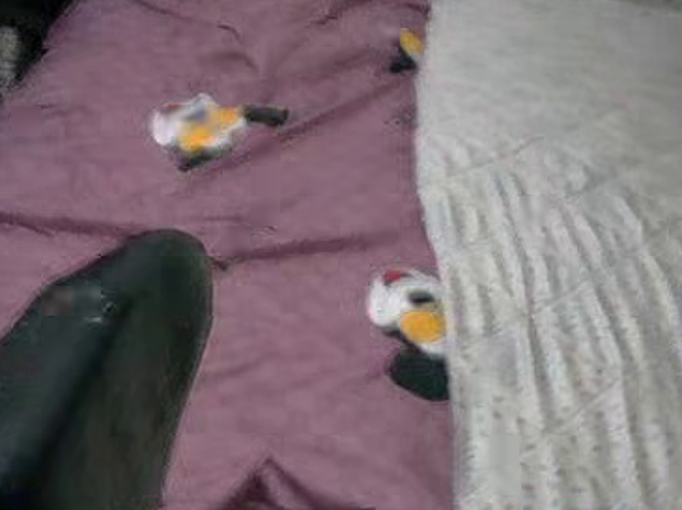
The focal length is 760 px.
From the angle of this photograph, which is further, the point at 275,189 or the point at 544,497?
the point at 275,189

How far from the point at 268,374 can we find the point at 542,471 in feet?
0.639

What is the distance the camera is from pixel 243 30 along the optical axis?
0.874 metres

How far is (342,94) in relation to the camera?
803mm

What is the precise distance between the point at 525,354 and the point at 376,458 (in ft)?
0.588

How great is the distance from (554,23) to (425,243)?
0.657m

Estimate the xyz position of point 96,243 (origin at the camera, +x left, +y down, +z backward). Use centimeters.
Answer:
(18.3, -0.9, -59.1)

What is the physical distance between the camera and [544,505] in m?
0.490

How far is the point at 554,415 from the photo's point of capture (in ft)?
1.792

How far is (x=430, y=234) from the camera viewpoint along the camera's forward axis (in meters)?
0.691

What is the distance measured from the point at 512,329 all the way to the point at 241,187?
0.258 m

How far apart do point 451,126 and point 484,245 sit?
210 millimetres

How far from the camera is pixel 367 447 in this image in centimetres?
47.2

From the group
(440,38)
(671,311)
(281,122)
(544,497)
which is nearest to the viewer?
(544,497)

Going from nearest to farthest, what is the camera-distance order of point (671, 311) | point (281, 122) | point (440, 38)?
point (671, 311)
point (281, 122)
point (440, 38)

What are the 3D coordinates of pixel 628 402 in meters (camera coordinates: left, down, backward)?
(-0.217, 0.112, -0.564)

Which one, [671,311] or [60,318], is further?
[671,311]

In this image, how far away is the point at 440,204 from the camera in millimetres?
729

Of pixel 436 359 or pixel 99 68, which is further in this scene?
pixel 99 68

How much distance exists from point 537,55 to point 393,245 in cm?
54.3

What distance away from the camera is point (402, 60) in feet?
2.940

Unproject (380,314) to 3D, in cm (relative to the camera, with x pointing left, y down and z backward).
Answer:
(-2.9, 4.4, -56.9)

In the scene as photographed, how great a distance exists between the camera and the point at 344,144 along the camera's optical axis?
73.7cm
